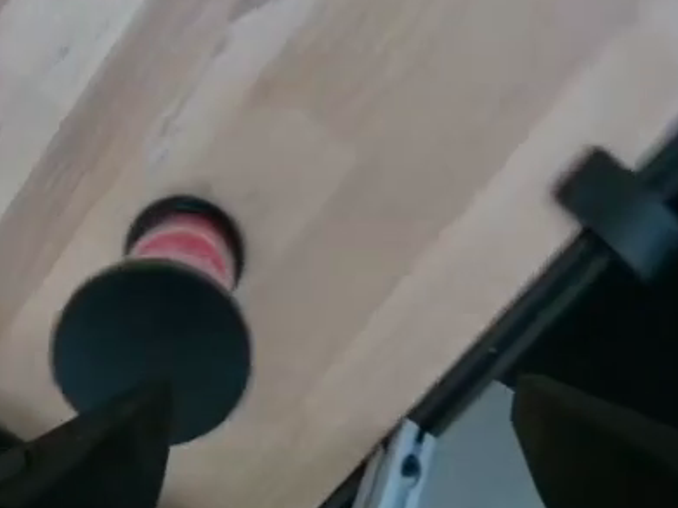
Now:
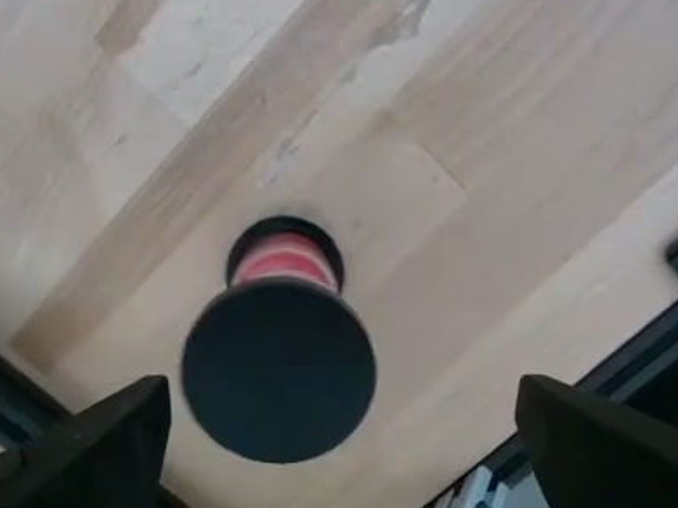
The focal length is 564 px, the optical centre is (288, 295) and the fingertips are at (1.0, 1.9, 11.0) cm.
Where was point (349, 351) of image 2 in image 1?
[215, 327]
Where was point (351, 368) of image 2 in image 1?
[220, 344]
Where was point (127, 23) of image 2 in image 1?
out of view
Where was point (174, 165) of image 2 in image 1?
[58, 152]
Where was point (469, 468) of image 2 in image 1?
[395, 423]
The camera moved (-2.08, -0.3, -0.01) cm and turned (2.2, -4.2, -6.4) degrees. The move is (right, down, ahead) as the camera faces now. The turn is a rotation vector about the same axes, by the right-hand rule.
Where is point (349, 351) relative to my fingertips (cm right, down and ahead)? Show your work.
Match in image 1: (215, 327)
Lens distortion: small
Without the rotation = (215, 327) rotated by (-2.2, 4.2, 6.4) degrees = (252, 342)
Disparity in x = 252 - 349 = -97 px
Pixels from centre = 252 - 288 = -36 px
Depth = (focal length × move right - pixels from centre × move ahead) / disparity = (564 × (-2.08) - (-36) × (-0.01)) / (-97) = (-1173.12 - 0.36) / (-97) = -1173.48 / (-97) = 12.1 cm
Right of the camera = (x - centre x) × depth / focal length = (349 - 288) × 12.1 / 564 = 1.3 cm
Down from the camera = (y - centre y) × depth / focal length = (351 - 295) × 12.1 / 564 = 1.2 cm
From the fingertips = (right, down, depth) - fingertips = (1.3, 1.2, 12.1) - (1.0, 1.9, 11.0) = (0.3, -0.7, 1.1) cm
Would the fingertips close on that exact spot? maybe
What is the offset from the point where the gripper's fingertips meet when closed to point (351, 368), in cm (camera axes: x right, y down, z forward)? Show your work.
Match in image 1: (220, 344)
Lens distortion: small
Without the rotation = (220, 344) rotated by (-2.2, 4.2, 6.4) degrees = (255, 360)
Disparity in x = 255 - 351 = -96 px
Pixels from centre = 255 - 288 = -33 px
Depth = (focal length × move right - pixels from centre × move ahead) / disparity = (564 × (-2.08) - (-33) × (-0.01)) / (-96) = (-1173.12 - 0.33) / (-96) = -1173.45 / (-96) = 12.2 cm
Right of the camera = (x - centre x) × depth / focal length = (351 - 288) × 12.2 / 564 = 1.4 cm
Down from the camera = (y - centre y) × depth / focal length = (368 - 295) × 12.2 / 564 = 1.6 cm
From the fingertips = (right, down, depth) - fingertips = (1.4, 1.6, 12.2) - (1.0, 1.9, 11.0) = (0.4, -0.3, 1.2) cm
Would the fingertips close on that exact spot? maybe
